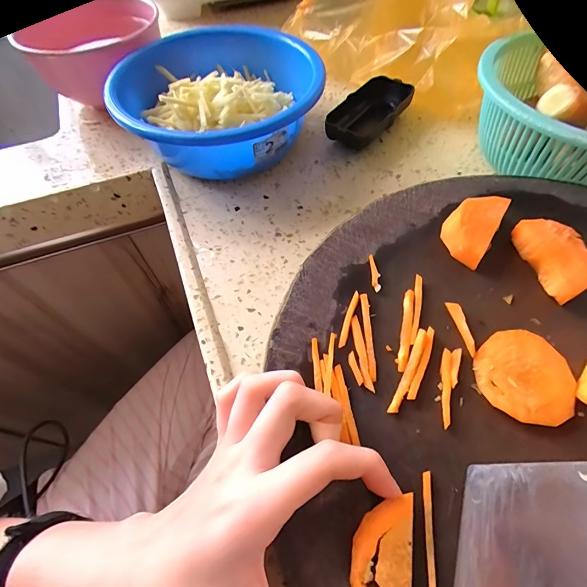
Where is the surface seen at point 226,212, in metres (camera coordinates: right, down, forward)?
(-0.061, -0.074, 0.313)

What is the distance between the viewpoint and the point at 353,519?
149 millimetres

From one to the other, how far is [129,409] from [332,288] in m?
0.394

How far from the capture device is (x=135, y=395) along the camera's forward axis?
1.595 ft

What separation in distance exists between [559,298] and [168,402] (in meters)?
0.442

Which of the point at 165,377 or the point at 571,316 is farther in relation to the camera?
the point at 165,377

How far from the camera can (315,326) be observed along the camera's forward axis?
7.91 inches

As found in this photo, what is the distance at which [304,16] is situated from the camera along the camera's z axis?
392 mm

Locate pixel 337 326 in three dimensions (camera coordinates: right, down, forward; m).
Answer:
(0.026, 0.019, 0.198)

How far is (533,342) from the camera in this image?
18.7cm

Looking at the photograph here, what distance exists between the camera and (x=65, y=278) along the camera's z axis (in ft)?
1.492

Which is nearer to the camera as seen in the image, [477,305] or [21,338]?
[477,305]

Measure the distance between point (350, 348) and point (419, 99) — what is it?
32.5 cm

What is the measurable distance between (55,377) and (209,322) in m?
0.529

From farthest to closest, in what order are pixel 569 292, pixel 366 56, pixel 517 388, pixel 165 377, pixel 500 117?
1. pixel 165 377
2. pixel 366 56
3. pixel 500 117
4. pixel 569 292
5. pixel 517 388

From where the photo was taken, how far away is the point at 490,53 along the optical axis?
290 mm

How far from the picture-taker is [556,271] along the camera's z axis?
0.204 metres

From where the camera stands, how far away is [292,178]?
33.7 centimetres

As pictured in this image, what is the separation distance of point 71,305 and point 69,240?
0.522ft

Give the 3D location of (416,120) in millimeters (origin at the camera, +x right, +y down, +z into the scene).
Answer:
(138, -193, 381)

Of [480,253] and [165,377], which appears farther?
[165,377]

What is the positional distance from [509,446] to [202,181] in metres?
0.318

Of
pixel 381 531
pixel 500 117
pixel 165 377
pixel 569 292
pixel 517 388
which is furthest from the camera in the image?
pixel 165 377
